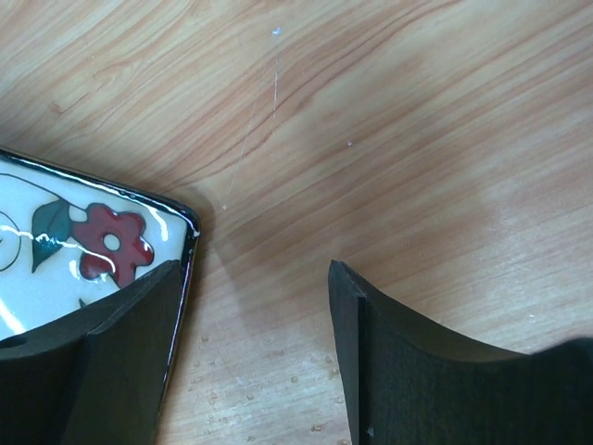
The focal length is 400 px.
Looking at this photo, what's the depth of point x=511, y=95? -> approximately 13.1 cm
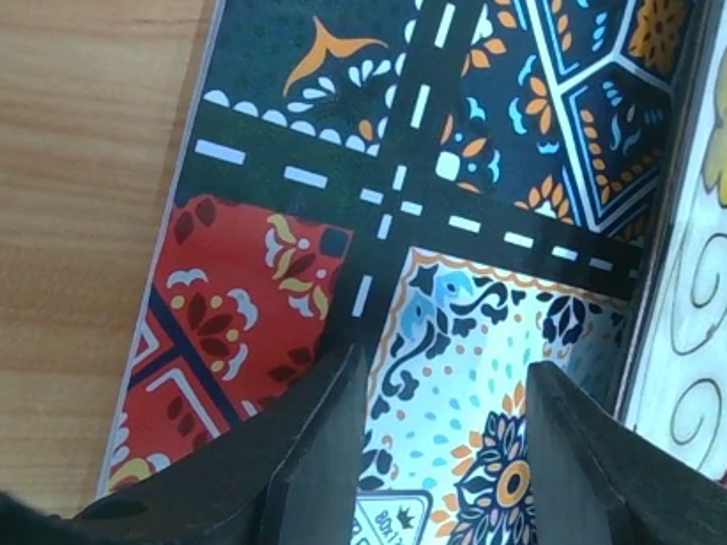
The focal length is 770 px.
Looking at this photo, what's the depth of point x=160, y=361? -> approximately 13.3 cm
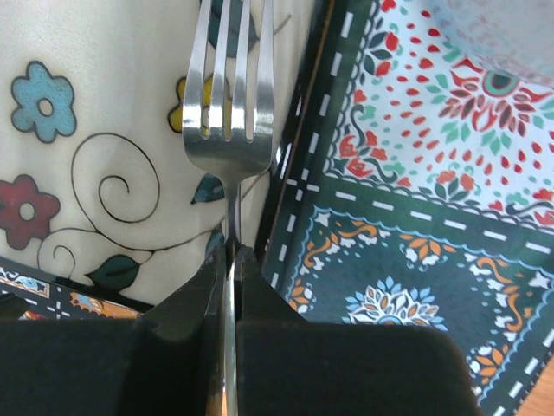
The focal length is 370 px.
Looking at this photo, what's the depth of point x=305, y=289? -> approximately 18.6 cm
